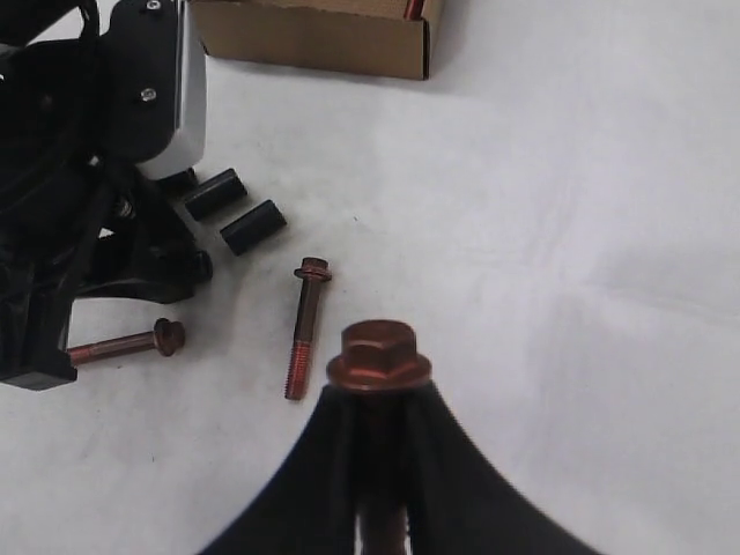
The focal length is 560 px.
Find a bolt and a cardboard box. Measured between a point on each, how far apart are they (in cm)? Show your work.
Bolt: at (315, 272), depth ≈ 30.1 cm
Cardboard box: at (368, 37), depth ≈ 32.9 cm
Offset in the image plane ≈ 13.8 cm
Depth offset = 32.9 − 30.1 = 2.8 cm
Straight-line distance = √(offset in the image plane² + depth offset²) = √(13.8² + 2.8²) = 14.1 cm
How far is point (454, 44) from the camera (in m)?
0.369
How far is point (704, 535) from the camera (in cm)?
25.3
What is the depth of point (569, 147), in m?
0.332
